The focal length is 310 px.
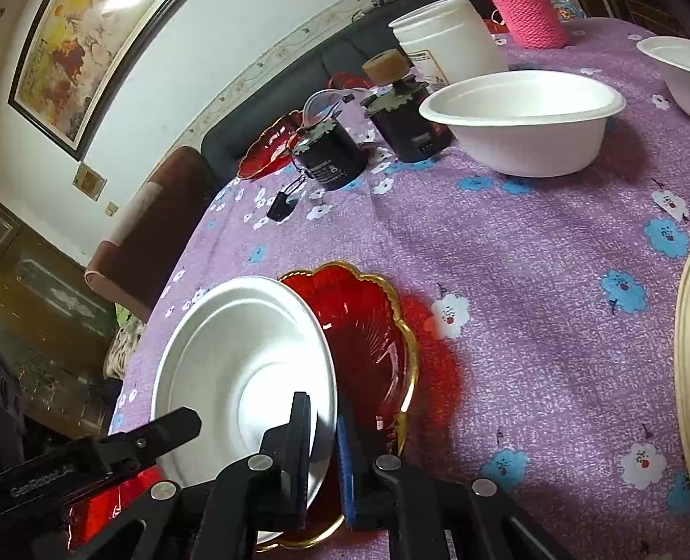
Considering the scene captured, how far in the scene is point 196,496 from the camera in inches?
2.28

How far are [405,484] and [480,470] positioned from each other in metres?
0.056

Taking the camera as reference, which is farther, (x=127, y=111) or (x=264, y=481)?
(x=127, y=111)

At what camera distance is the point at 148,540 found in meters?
0.038

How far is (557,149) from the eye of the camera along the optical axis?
12.1 centimetres

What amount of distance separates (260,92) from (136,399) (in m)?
1.426

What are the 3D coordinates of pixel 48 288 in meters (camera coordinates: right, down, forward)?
(-2.897, -0.037, 2.049)

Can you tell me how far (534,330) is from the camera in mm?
118

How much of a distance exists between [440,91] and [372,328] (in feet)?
0.566

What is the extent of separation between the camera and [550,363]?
4.17 inches

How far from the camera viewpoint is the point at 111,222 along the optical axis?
2120 millimetres

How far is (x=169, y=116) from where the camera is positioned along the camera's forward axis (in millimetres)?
1465

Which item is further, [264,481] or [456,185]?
[456,185]

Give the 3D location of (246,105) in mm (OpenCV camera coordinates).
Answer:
(-456, -873, 1314)

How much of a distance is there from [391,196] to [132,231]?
4.491ft

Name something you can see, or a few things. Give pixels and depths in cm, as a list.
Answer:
- red plate (367, 335): 15.5 cm
- white plate (240, 365): 17.3 cm

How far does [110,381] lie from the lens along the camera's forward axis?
189.7 centimetres

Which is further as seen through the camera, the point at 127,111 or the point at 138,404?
the point at 127,111
